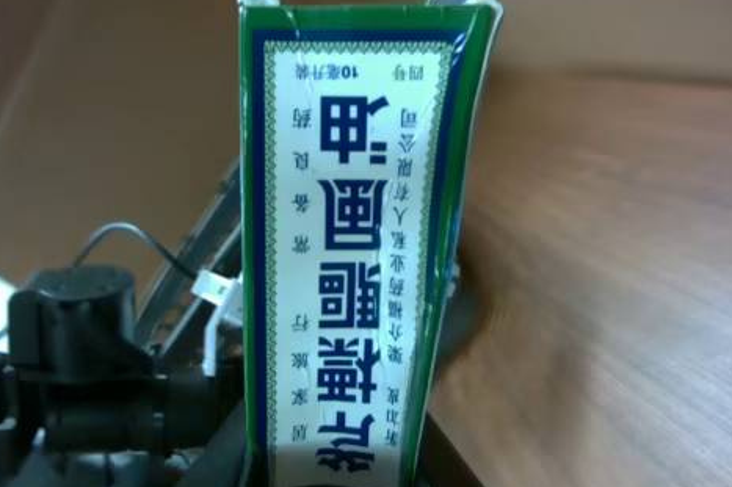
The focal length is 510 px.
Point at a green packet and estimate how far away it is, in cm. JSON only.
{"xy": [362, 72], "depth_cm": 6.3}
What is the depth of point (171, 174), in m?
0.864
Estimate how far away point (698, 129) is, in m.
0.435
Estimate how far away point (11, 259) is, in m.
0.897
